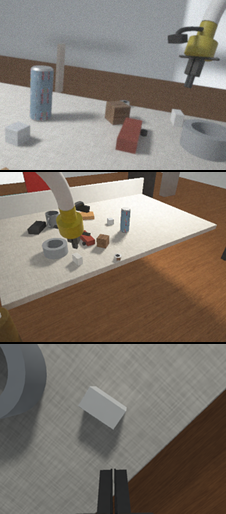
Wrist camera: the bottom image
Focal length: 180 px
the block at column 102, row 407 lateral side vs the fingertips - left
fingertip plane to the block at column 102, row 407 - 8 cm
